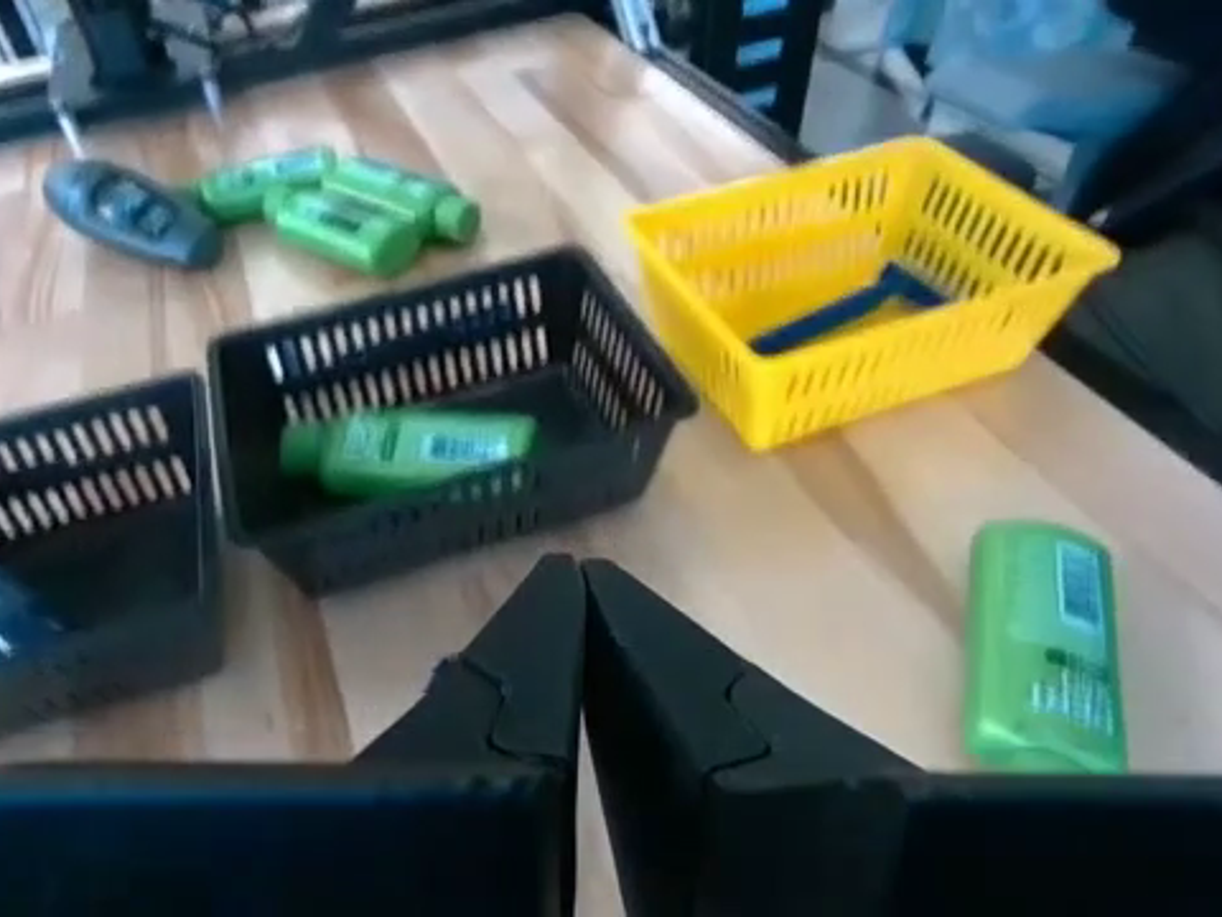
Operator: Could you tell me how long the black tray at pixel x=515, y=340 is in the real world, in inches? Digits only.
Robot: 6.2
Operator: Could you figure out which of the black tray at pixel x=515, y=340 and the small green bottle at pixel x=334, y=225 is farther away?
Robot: small green bottle
